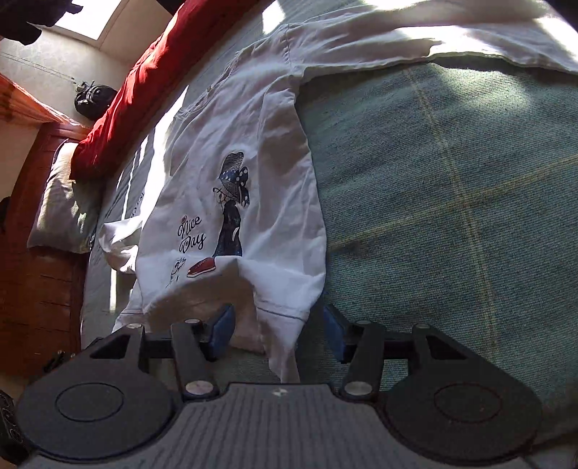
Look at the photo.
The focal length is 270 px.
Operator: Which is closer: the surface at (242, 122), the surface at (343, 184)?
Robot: That would be the surface at (343, 184).
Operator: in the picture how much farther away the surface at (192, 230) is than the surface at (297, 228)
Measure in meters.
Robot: 0.127 m.
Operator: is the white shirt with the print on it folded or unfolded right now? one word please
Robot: unfolded
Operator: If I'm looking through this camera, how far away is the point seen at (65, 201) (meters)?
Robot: Depth: 1.008 m.
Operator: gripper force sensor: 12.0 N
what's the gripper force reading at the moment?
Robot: 12.0 N
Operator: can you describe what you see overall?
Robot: a white long-sleeved top with a dark printed figure and some writing is spread out on a dark green surface with a faint plaid pattern. two black gripper fingers are at the bottom of the view, with a bit of the fabric bunched up between them. there's red fabric, a greyish cushion-like thing and some brown wood up to the left, with a bright opening at the top.
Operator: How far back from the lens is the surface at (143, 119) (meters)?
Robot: 0.791 m from the camera.
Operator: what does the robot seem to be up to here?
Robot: handling a shirt, maybe folding it
